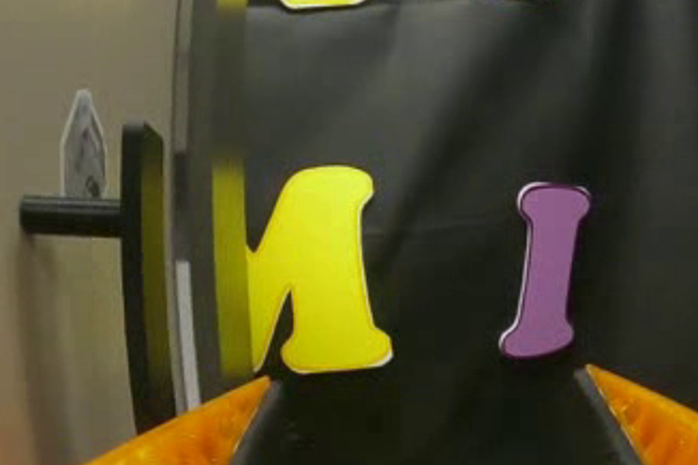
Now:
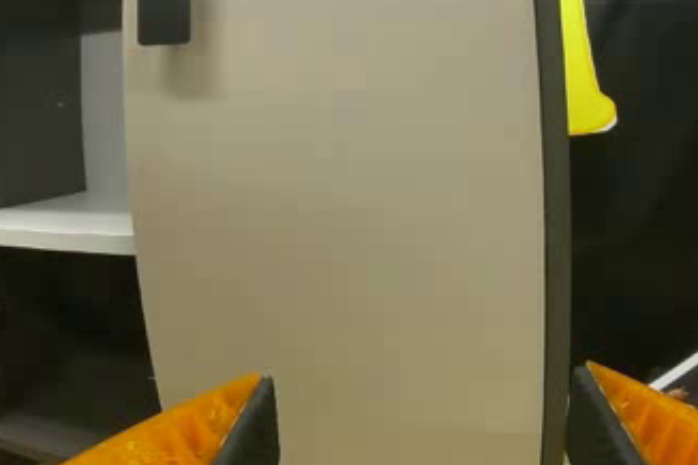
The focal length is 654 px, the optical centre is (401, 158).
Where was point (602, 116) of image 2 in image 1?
[375, 351]
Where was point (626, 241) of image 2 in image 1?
[407, 464]
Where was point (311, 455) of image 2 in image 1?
out of view
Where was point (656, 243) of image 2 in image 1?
out of view
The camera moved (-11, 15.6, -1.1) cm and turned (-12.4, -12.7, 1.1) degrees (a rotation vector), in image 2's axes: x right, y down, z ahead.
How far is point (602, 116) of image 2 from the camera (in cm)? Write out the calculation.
Match in image 1: (375, 351)
Lens distortion: too large to triangulate
Depth by eye ≈ 80.9 cm
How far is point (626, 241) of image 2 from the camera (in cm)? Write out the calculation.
Match in image 1: (407, 464)
Lens distortion: too large to triangulate
Depth by eye ≈ 83.7 cm
